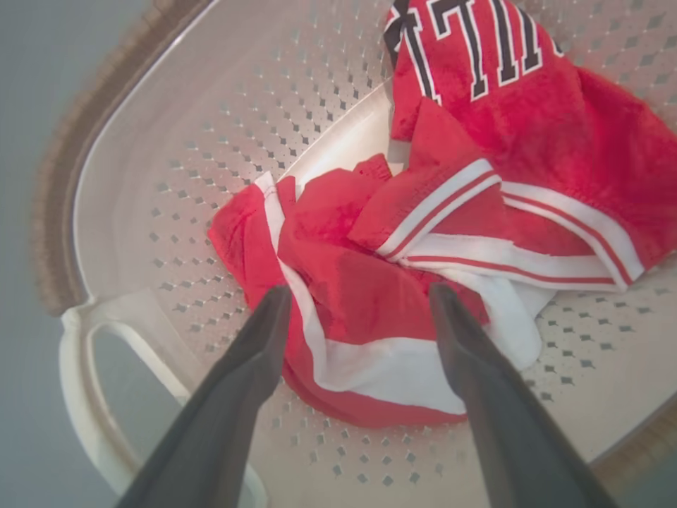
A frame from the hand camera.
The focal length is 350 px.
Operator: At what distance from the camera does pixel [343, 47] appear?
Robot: 19.0 centimetres
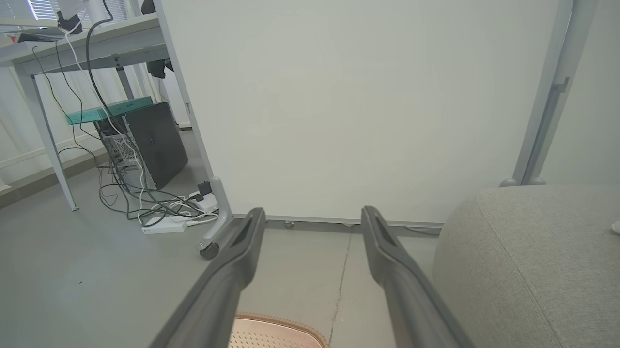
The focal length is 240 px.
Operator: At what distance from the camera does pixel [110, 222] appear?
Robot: 111.2 centimetres
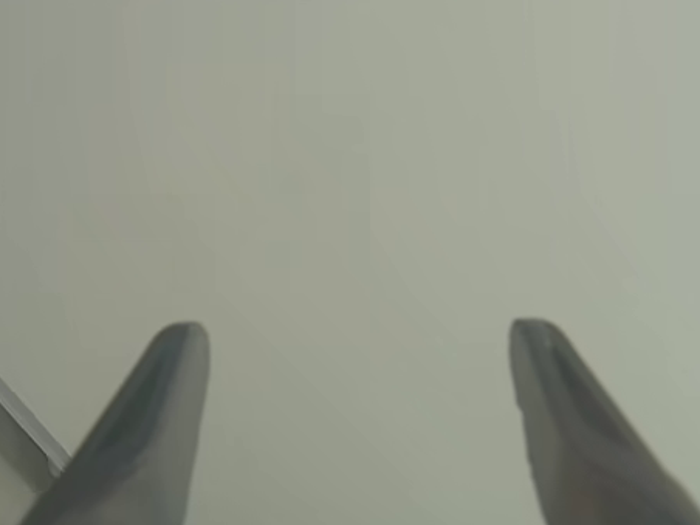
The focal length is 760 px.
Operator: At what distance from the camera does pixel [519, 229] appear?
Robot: 68.7 centimetres
